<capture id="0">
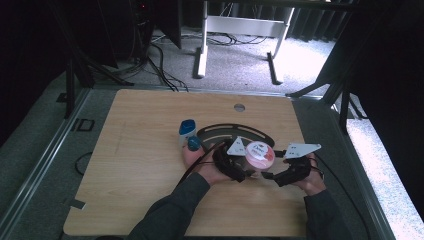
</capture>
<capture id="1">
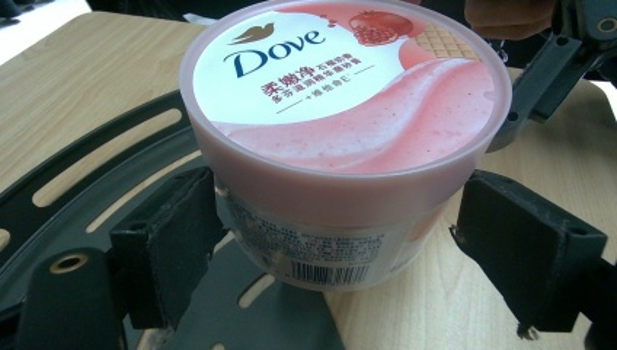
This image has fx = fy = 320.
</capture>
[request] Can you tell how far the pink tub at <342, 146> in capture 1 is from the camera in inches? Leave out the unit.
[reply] 2.6
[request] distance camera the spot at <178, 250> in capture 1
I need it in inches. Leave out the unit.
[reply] 2.9
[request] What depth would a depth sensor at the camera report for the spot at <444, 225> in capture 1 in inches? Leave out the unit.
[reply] 8.1
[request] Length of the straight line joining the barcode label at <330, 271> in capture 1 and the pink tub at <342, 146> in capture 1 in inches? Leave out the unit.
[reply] 1.6
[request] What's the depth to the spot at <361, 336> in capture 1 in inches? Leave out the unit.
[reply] 6.6
